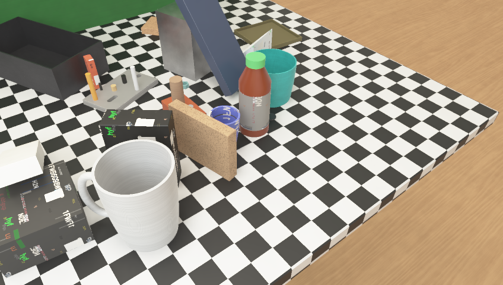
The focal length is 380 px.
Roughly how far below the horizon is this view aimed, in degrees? 42°
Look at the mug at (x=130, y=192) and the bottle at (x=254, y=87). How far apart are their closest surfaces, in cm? 19 centimetres
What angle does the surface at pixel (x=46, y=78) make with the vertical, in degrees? 0°
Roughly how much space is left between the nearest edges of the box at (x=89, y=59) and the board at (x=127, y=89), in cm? 1 centimetre
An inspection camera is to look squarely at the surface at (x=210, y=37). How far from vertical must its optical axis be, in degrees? 57°
